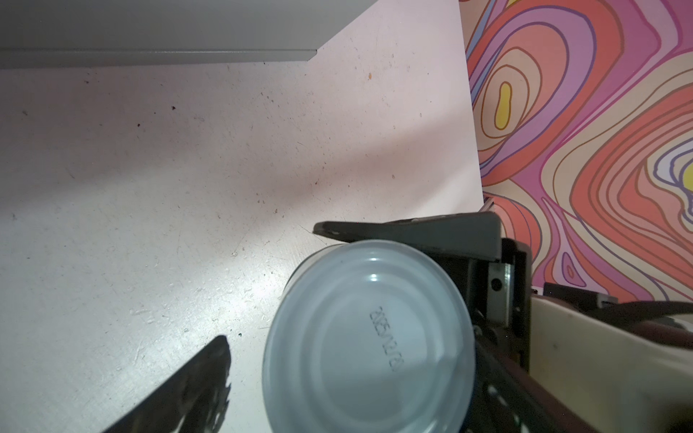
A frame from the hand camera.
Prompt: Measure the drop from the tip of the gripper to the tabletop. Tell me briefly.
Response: The fingertips are 17.2 centimetres off the tabletop.

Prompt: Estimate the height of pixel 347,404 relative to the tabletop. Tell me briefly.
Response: Pixel 347,404 is 18.2 centimetres above the tabletop.

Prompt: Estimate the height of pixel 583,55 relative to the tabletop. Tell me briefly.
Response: Pixel 583,55 is 17.6 centimetres above the tabletop.

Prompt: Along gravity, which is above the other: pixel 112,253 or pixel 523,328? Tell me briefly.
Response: The one that's higher is pixel 523,328.

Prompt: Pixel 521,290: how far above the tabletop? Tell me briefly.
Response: Relative to the tabletop, the height of pixel 521,290 is 21.0 centimetres.

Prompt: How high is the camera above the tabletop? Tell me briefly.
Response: The lens's height over the tabletop is 24.1 centimetres.

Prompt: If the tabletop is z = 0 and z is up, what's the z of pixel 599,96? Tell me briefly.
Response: Pixel 599,96 is 19.8 centimetres above the tabletop.

